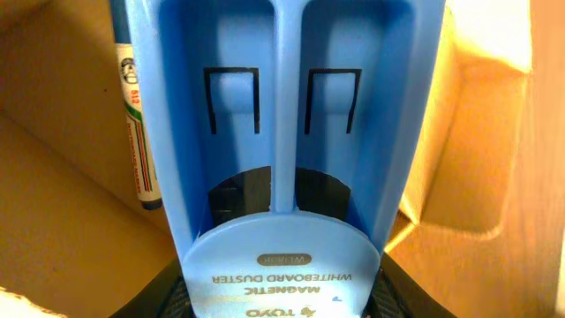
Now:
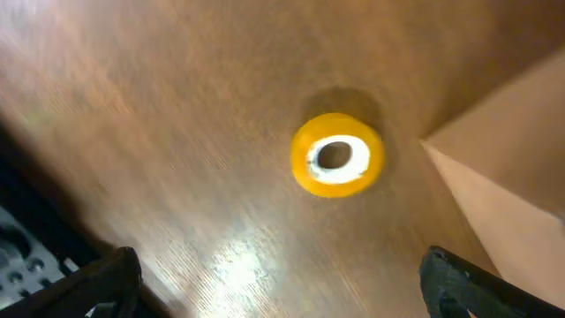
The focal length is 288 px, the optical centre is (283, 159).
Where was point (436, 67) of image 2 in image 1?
out of view
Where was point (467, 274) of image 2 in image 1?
on the gripper
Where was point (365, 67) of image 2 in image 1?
out of view
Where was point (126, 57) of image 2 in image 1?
out of view
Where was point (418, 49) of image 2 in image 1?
out of view
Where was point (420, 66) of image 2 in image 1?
out of view
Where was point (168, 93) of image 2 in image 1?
out of view
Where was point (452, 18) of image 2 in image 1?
out of view
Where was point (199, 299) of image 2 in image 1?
out of view
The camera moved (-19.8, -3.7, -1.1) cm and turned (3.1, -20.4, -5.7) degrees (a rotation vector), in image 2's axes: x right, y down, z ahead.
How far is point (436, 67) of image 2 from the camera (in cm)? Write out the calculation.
Match in image 1: out of view, so can't triangulate
Estimated depth ≈ 18.2 cm
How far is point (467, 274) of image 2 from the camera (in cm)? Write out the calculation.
Match in image 1: it moves with the camera, so can't triangulate
Estimated depth ≈ 7.3 cm
